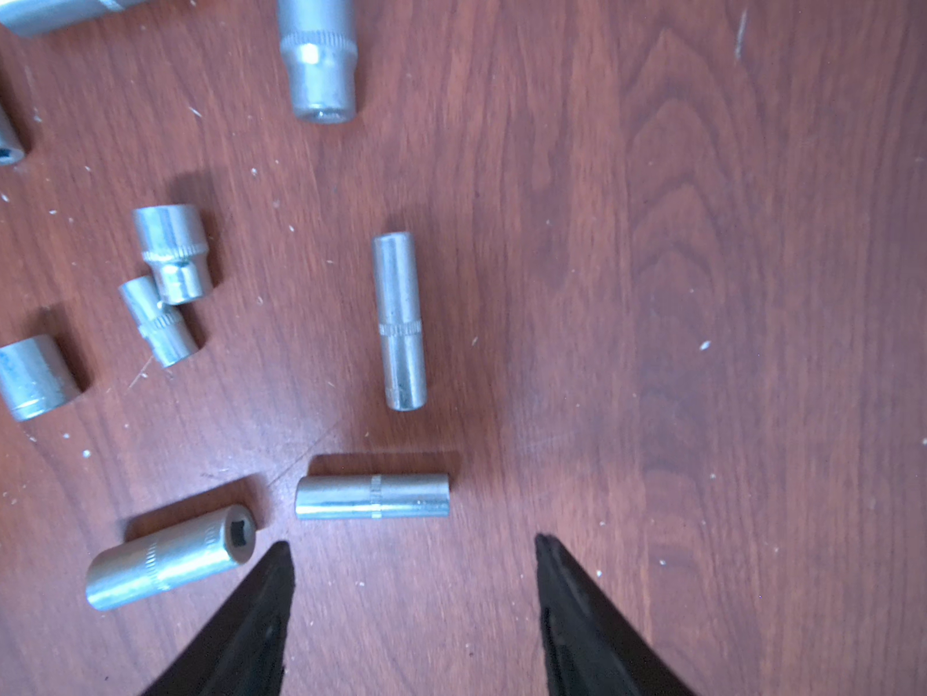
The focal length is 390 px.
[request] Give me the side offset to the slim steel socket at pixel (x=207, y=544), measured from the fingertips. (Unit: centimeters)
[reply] Just about 6.3 centimeters to the left.
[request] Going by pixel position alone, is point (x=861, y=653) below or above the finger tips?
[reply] In the picture, point (x=861, y=653) is below the finger tips.
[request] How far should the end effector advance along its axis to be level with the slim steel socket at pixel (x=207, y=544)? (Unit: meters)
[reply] It's 0.013 meters.
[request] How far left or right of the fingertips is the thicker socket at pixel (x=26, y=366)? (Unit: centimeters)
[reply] Best guess: 10.9 centimeters to the left.
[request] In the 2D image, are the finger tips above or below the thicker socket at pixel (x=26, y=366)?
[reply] The finger tips appear below the thicker socket at pixel (x=26, y=366) in the 2D image.
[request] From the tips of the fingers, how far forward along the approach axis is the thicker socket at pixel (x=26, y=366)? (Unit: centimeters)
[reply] About 2.9 centimeters, forward only.
